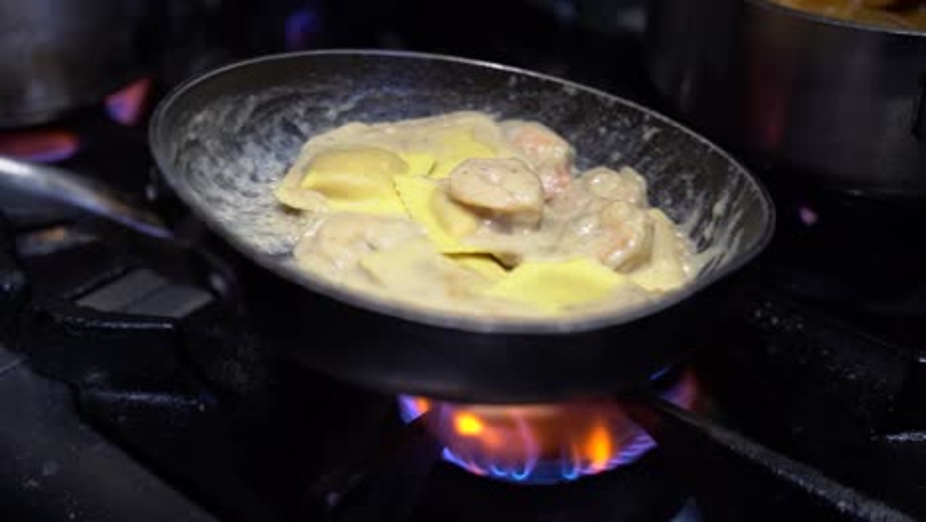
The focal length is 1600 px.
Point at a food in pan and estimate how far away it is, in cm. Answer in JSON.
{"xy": [477, 220], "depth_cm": 65.6}
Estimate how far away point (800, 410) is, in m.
0.69
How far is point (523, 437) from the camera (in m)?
0.64
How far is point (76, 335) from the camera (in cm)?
66.2
